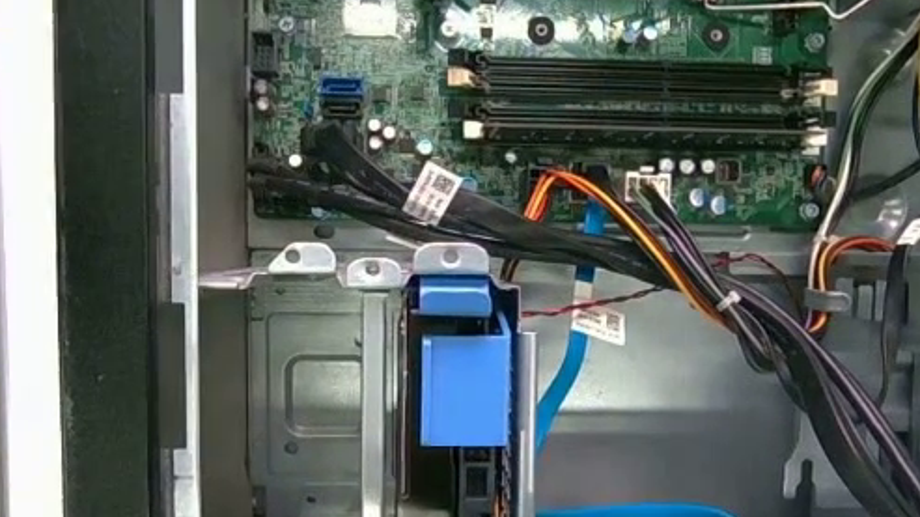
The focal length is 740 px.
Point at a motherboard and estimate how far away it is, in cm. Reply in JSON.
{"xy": [480, 0], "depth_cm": 30.9}
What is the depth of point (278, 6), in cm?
30.4
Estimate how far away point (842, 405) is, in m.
0.236
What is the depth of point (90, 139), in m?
0.151
